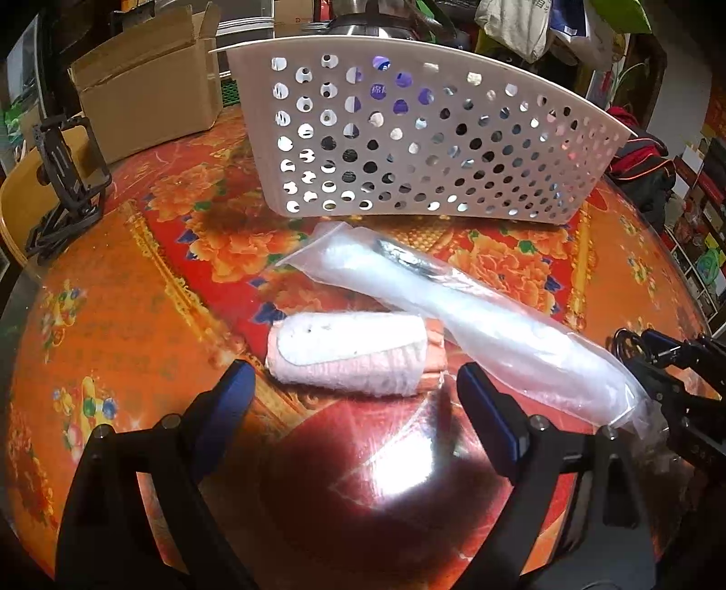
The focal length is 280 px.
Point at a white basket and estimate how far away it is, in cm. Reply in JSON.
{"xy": [409, 136], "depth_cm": 12.9}
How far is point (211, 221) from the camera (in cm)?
19.0
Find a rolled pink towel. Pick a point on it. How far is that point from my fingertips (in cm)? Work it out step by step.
Where the fingertips would meet: at (355, 360), depth ~ 13.1 cm
Rolled pink towel: at (350, 359), depth ~ 10.4 cm
Ahead = object depth - fingertip depth = 10.4 - 13.1 = -2.7 cm
Right of the fingertips ~ -0.2 cm
Down from the fingertips ~ -0.8 cm
Straight-line distance = sqrt(ahead**2 + right**2 + down**2) = sqrt((-2.7)**2 + (-0.2)**2 + (-0.8)**2) = 2.8 cm
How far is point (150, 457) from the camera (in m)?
0.050
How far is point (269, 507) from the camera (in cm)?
8.7
